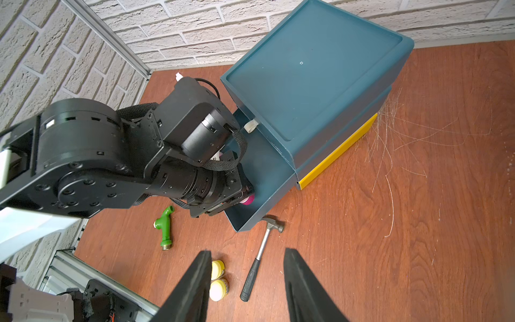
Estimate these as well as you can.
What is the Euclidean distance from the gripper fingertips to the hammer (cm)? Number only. 32.0
